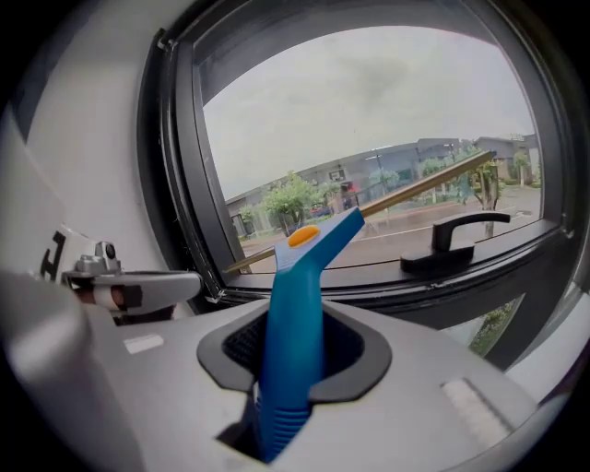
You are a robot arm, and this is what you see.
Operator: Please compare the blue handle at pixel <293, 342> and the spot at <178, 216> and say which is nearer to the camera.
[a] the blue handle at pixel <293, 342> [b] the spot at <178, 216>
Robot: a
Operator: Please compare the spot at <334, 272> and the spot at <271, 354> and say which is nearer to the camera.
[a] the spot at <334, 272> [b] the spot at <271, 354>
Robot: b
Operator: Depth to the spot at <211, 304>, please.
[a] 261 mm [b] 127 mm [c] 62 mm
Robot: a
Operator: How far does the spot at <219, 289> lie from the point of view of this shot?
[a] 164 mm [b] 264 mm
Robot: b
